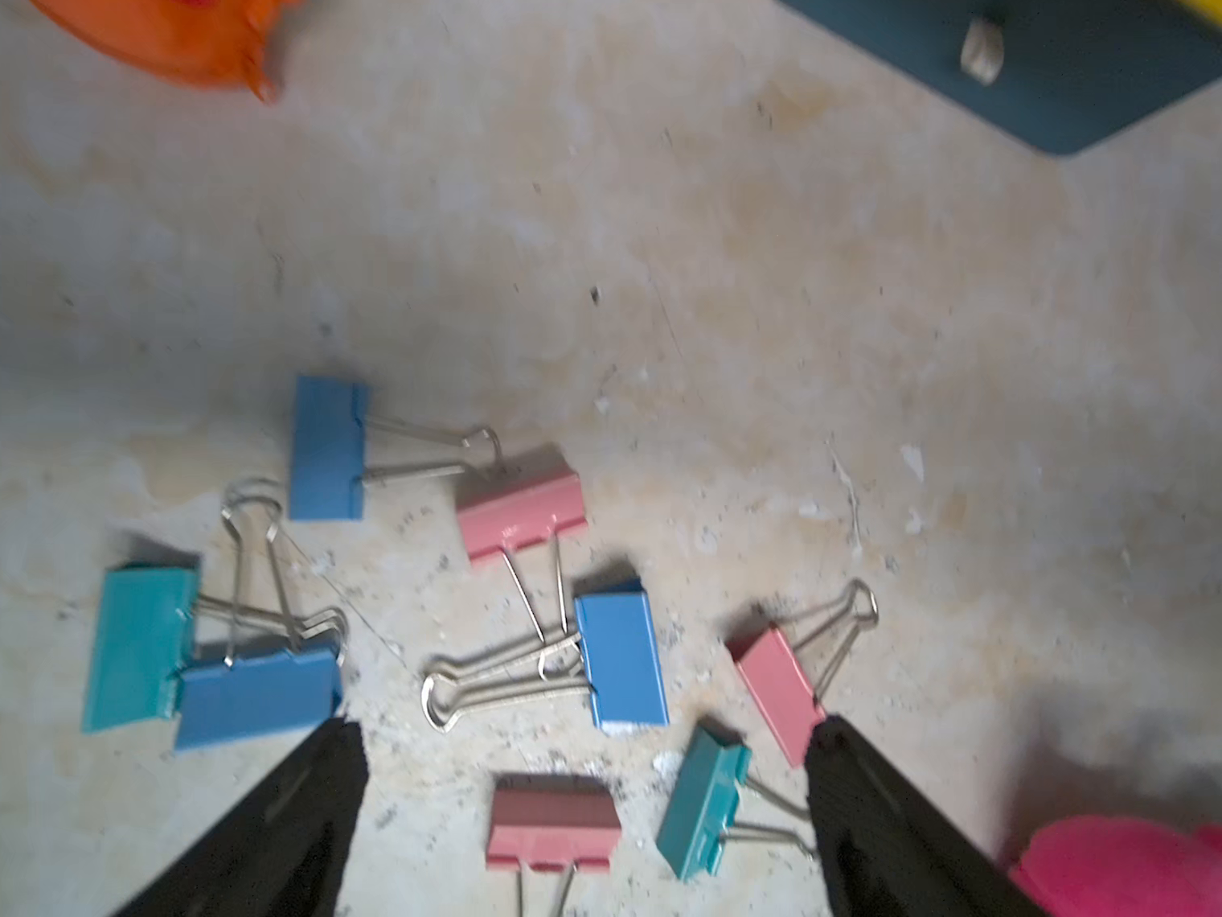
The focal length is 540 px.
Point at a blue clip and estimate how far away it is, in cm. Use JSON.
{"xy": [611, 613], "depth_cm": 21.9}
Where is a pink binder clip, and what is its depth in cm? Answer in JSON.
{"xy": [551, 828], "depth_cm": 20.9}
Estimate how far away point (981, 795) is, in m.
0.27
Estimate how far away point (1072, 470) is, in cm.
29.4
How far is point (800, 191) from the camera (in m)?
0.27
